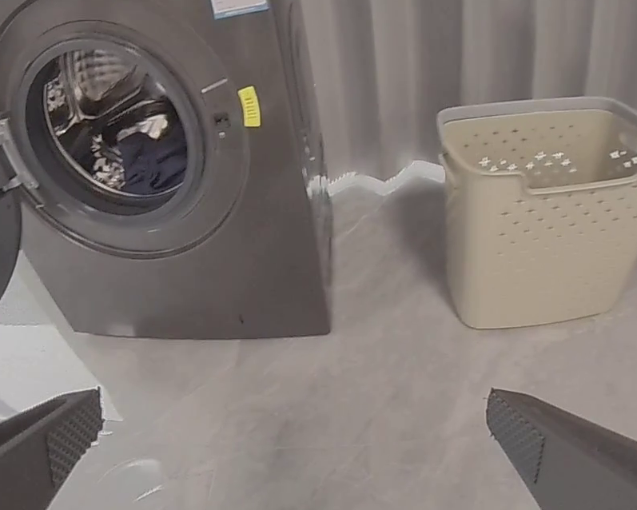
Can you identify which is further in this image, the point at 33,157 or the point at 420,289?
the point at 420,289

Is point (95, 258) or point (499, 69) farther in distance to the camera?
point (499, 69)

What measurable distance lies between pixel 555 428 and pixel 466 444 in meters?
0.622

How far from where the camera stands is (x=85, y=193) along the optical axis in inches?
26.08

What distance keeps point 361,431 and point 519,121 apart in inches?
24.78

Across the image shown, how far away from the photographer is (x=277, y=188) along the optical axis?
596mm

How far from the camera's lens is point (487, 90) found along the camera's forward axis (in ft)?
3.398

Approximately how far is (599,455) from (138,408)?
2.666ft

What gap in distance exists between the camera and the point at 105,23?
1.465ft

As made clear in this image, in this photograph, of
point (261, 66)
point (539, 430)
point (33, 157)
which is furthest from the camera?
point (33, 157)

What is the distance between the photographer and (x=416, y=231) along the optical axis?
1.037 meters

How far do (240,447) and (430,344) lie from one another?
38.2 centimetres

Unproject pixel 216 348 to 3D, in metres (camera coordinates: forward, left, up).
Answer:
(0.835, 0.204, -0.193)

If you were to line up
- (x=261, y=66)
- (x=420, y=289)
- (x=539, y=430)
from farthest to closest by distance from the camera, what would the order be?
(x=420, y=289) → (x=261, y=66) → (x=539, y=430)

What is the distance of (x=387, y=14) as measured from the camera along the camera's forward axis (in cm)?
92.6

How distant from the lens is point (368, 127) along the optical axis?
1126 mm

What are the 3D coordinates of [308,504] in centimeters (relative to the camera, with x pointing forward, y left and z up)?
(58.2, 0.9, -37.3)

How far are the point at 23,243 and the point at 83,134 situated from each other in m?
0.273

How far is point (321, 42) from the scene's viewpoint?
3.181ft

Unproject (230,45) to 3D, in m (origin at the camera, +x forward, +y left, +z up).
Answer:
(0.460, 0.107, 0.257)

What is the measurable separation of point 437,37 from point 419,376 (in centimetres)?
82.4

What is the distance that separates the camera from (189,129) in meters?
0.539
